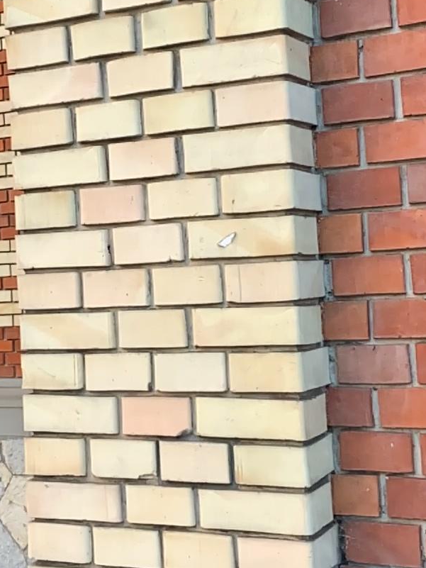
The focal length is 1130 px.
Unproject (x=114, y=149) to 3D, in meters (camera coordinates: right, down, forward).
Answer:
(-0.16, -0.22, 1.83)

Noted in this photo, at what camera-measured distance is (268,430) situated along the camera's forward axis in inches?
69.1

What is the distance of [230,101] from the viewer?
5.70 feet

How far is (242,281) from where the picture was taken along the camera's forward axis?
5.74 feet

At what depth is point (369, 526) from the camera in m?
1.81

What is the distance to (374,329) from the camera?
1804mm

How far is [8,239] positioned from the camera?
1.93 metres

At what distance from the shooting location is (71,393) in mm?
1884

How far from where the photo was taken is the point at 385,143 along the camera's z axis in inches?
70.2

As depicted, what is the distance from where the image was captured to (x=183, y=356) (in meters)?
1.79

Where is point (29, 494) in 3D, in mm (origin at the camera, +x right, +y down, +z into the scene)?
(-314, 358, 1931)
